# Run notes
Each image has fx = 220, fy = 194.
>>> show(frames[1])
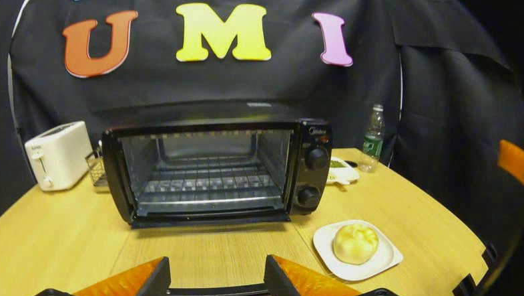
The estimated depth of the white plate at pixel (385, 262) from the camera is 24.5 cm.
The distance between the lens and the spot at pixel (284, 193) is 33.2 cm.
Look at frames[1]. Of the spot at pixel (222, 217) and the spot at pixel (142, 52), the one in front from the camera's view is the spot at pixel (222, 217).
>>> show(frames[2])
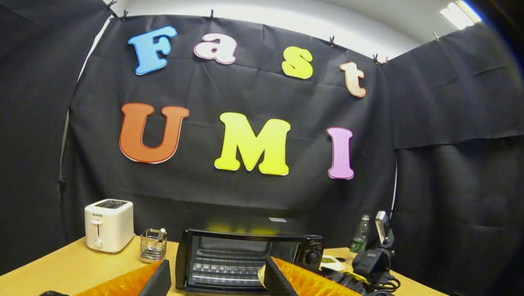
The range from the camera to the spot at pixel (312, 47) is 118.4 cm.
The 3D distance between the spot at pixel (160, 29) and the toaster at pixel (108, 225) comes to 112.6 cm.
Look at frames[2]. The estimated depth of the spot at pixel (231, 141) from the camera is 92.5 cm.
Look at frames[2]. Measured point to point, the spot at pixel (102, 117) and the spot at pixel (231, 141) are 61.0 cm apart.
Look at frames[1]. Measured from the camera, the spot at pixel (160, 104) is 65.8 cm away.
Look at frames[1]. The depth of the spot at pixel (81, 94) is 54.0 cm.
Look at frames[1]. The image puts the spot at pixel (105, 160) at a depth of 23.5 cm.
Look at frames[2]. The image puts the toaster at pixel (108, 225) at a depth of 44.1 cm.
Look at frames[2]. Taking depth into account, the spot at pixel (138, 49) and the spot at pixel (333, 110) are 109.4 cm apart.
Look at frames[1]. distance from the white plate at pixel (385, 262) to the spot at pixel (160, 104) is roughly 77.1 cm
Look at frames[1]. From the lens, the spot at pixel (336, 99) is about 83.5 cm away.
